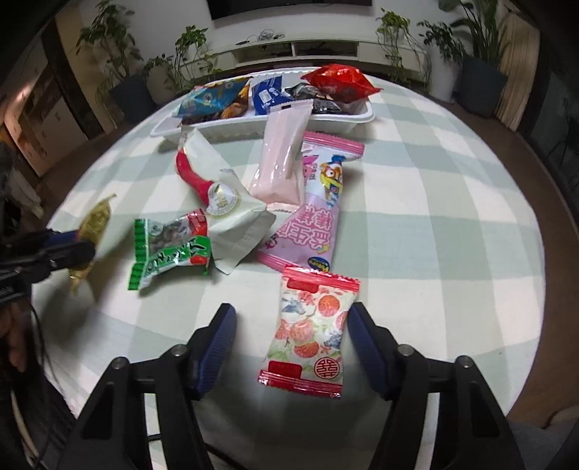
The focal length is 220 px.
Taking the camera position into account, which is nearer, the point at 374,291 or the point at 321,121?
the point at 374,291

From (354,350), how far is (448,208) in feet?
0.439

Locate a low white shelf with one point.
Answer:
(311, 51)

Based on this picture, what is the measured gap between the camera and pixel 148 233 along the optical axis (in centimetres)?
14.4

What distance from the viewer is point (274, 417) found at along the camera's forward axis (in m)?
0.092

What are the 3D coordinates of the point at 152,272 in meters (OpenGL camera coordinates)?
(-0.093, -0.015, -0.129)

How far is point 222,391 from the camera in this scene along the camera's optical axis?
0.102m

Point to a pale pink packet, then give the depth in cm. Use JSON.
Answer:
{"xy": [284, 159], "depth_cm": 15.5}

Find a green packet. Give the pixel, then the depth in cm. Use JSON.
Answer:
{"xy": [170, 246], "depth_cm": 14.3}

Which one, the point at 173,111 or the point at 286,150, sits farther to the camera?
the point at 173,111

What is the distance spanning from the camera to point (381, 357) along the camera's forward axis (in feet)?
0.234

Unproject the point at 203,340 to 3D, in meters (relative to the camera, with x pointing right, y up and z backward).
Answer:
(-0.037, -0.039, -0.084)

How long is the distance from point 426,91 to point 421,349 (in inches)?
84.18

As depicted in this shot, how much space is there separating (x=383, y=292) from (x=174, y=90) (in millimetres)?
2308

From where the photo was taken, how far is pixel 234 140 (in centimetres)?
21.6

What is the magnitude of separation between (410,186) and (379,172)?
0.030 m

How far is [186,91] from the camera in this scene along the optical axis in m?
1.489

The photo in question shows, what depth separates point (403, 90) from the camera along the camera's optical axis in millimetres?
278

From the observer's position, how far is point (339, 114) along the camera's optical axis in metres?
0.181

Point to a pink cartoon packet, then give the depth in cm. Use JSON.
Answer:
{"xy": [318, 203], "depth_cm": 12.3}

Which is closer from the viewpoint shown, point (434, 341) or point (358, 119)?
point (434, 341)
